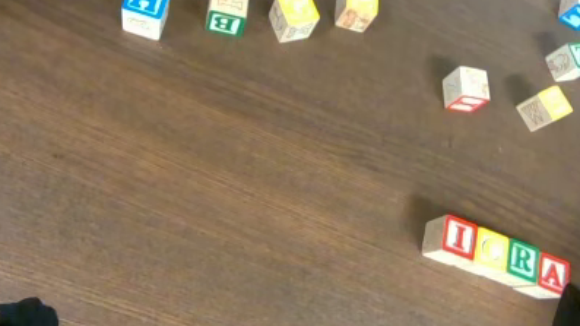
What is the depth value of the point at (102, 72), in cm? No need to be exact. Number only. 37
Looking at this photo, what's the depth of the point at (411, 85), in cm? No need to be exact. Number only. 45
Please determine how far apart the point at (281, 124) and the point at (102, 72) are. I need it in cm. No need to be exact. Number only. 15
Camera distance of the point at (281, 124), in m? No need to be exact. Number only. 0.40
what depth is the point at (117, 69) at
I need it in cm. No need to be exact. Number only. 37
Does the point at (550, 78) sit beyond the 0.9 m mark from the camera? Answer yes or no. No.
